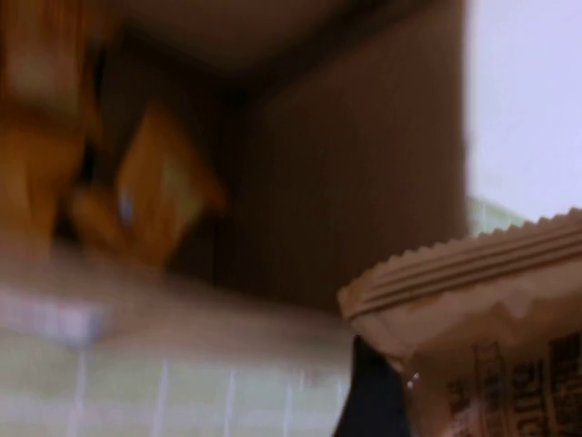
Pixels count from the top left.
Prompt: depth of the snack packet near (482, 319)
(A) 16.6 cm
(B) 10.5 cm
(C) 26.3 cm
(D) 41.6 cm
Response: B

Prompt: How far into the scene is pixel (324, 410), counting from the camera?
(A) 40.0 cm
(B) 18.9 cm
Response: A

Prompt: What is the depth value of pixel (210, 381)?
(A) 76.8 cm
(B) 34.7 cm
(C) 114.3 cm
(D) 51.7 cm
Response: B

Prompt: Is pixel (314, 375) less than 20 cm away from where the picture was taken?
(A) Yes
(B) No
Response: B

Prompt: Which object lies further away from the lens, pixel (453, 407) or pixel (249, 106)?
(A) pixel (453, 407)
(B) pixel (249, 106)
Response: B

Prompt: depth of pixel (173, 69)
(A) 51.8 cm
(B) 34.4 cm
(C) 22.8 cm
Response: B

Prompt: Determine whether pixel (506, 419) is located at a distance greater than 5 cm from the camera.
(A) No
(B) Yes
Response: B

